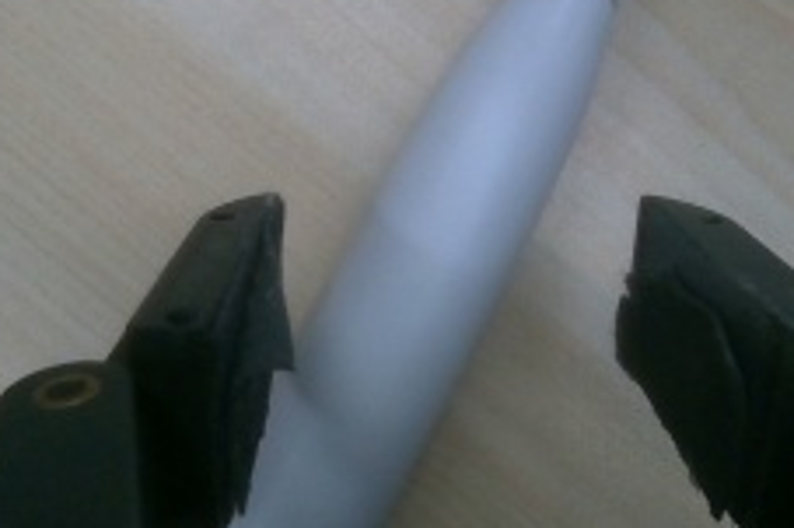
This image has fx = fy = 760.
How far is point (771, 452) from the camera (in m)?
0.070
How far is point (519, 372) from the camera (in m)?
0.132
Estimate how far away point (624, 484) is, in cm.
13.1
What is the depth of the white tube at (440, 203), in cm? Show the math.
Physical size ≈ 2.4 cm
Opposite edges: (388, 174), (520, 247)
Apparent size = √((520 - 388)² + (247 - 174)²) = 151 px
Distance from the camera = focal length · physical size / apparent size = 760 · 2.4 / 151 = 12.1 cm
